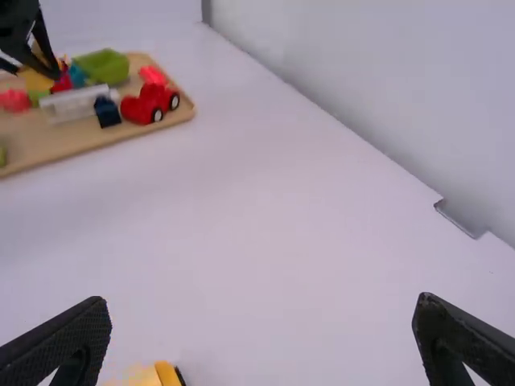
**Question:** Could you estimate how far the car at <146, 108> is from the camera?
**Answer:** It's about 0.475 m away.

